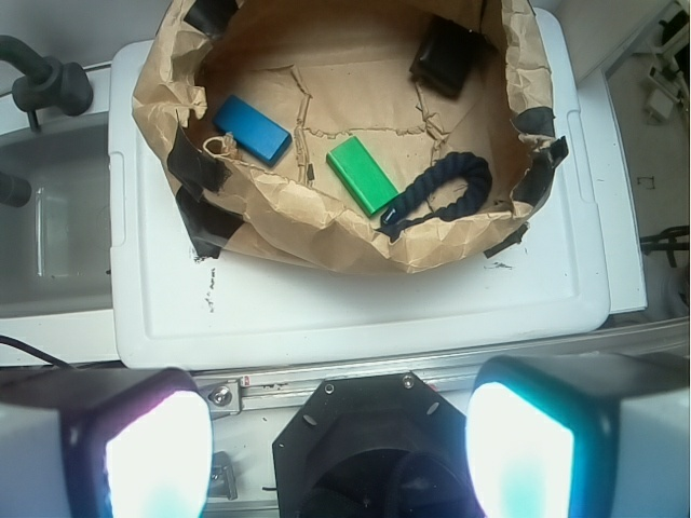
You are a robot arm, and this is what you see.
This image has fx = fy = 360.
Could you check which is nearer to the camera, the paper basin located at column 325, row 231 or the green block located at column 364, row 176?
the paper basin
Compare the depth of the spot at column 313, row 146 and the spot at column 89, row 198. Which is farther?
the spot at column 89, row 198
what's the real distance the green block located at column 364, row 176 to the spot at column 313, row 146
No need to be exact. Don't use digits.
fifty-four millimetres
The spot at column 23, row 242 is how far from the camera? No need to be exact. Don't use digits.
three hundred fifty-three millimetres
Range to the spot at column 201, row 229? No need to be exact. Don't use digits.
two hundred fifty-two millimetres
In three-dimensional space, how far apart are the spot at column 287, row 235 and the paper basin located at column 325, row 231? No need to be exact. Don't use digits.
twenty-six millimetres
